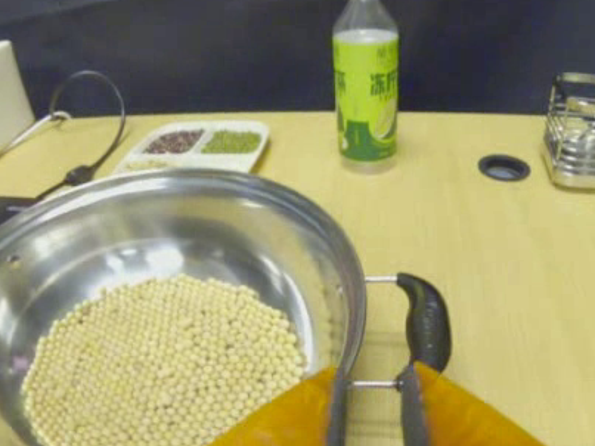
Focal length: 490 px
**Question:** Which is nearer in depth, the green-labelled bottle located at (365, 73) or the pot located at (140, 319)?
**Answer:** pot

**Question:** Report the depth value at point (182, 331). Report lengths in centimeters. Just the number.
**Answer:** 29.2

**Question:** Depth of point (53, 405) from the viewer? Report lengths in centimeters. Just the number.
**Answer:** 24.3

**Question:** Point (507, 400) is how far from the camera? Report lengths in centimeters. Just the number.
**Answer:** 24.3

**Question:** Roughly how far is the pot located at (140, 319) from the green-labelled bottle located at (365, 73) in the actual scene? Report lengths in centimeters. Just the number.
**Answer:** 30.7

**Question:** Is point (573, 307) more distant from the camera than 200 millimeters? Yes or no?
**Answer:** Yes

